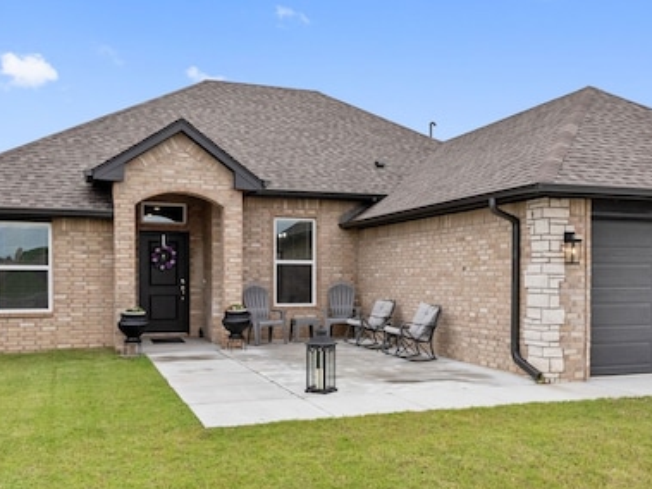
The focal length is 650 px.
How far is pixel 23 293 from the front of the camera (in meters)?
12.3

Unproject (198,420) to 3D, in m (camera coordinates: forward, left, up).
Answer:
(6.23, 1.22, -1.71)

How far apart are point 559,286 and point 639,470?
407 cm

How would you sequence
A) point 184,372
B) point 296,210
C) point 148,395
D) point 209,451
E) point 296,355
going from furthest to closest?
point 296,210
point 296,355
point 184,372
point 148,395
point 209,451

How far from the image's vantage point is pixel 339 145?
16.0 metres

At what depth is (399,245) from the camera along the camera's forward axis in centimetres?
1254

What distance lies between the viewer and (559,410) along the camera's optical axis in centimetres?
658

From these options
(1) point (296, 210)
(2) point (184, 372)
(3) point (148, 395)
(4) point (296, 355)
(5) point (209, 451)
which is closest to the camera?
(5) point (209, 451)

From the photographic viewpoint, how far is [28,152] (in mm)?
13553

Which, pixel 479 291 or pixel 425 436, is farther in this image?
pixel 479 291

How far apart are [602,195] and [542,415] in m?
3.51

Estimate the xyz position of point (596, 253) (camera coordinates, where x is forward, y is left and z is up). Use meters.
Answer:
(8.85, -3.78, -0.14)

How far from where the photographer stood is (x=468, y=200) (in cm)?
966

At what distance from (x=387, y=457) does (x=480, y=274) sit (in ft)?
17.9

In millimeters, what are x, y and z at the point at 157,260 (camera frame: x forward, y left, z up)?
(14251, 3621, -376)

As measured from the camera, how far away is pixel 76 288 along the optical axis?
12.5m

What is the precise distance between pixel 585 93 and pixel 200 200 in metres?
8.10

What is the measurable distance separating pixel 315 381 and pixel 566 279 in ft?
11.7

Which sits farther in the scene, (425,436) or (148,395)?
(148,395)

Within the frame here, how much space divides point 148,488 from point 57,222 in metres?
9.14

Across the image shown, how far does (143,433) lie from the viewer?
5.81m

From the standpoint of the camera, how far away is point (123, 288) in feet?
39.1

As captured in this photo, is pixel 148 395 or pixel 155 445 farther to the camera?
pixel 148 395
